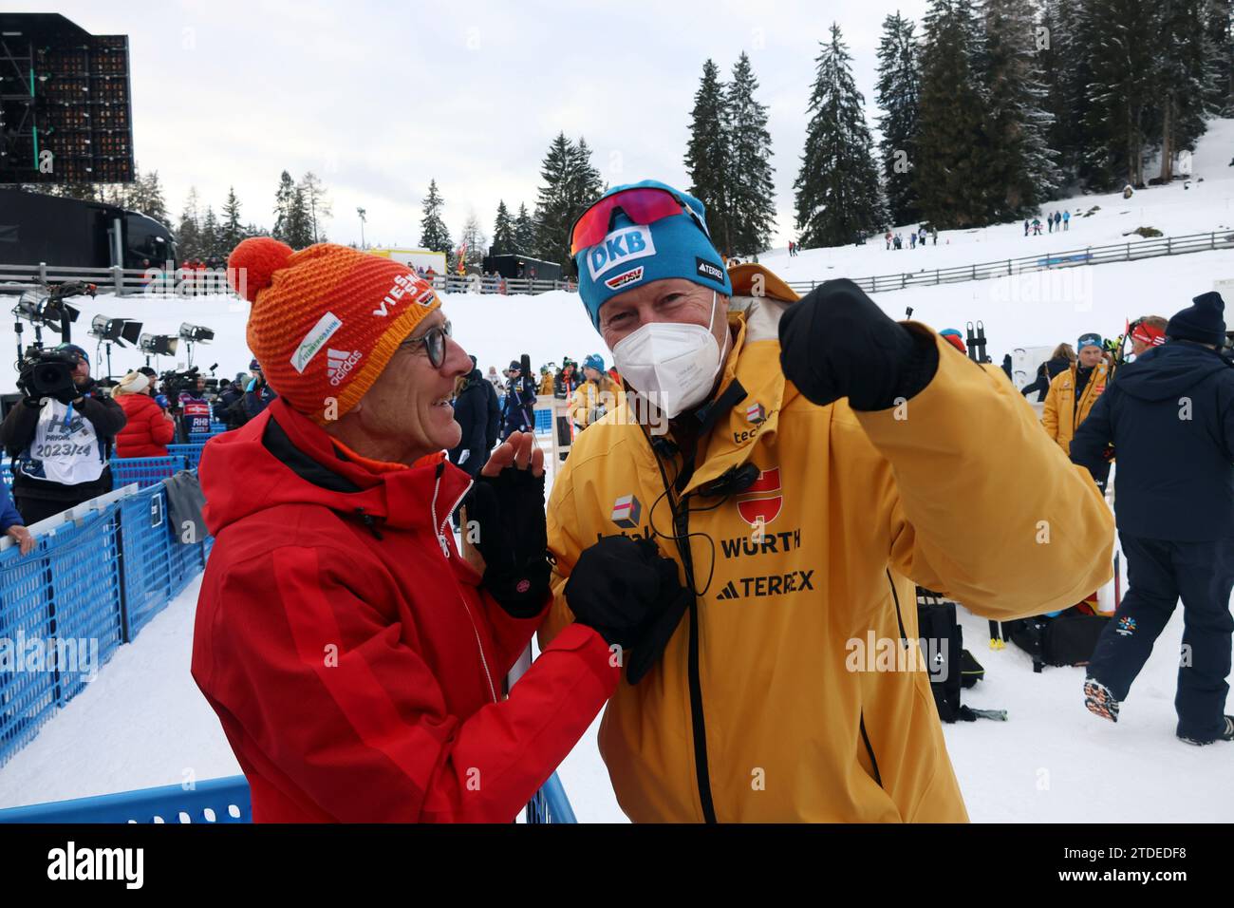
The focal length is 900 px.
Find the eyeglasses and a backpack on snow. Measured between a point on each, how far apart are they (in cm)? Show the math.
Eyeglasses: at (633, 210), depth ≈ 131.9 cm
Backpack on snow: at (946, 656), depth ≈ 292.6 cm
Offset in the image plane ≈ 146.4 cm
Depth offset = 292.6 − 131.9 = 160.7 cm
Straight-line distance = √(offset in the image plane² + depth offset²) = √(146.4² + 160.7²) = 217.4 cm
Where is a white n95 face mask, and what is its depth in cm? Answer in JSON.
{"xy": [670, 362], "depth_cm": 122.8}
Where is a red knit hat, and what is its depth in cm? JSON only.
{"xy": [326, 319], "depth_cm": 119.0}
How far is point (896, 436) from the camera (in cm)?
87.0
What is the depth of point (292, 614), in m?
0.953
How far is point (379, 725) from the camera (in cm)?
94.5
